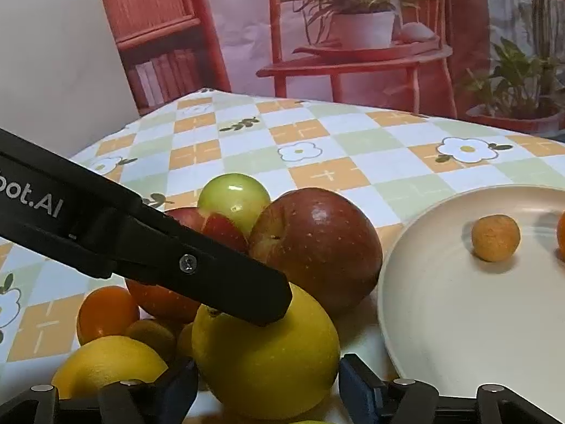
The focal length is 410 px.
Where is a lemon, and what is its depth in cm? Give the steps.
Location: (273, 372)
Edges: (201, 373), (337, 339)
Size in the image = sqrt((337 - 201)^2 + (373 - 339)^2) = 140 px
Real size: about 4.7 cm
Depth = focal length * real size / size in the image = 410 * 4.7 / 140 = 13.8 cm
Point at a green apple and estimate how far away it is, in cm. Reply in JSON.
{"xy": [239, 197], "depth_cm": 24.7}
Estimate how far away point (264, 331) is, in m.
0.125
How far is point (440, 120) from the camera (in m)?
0.382
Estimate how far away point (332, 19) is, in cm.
73.8
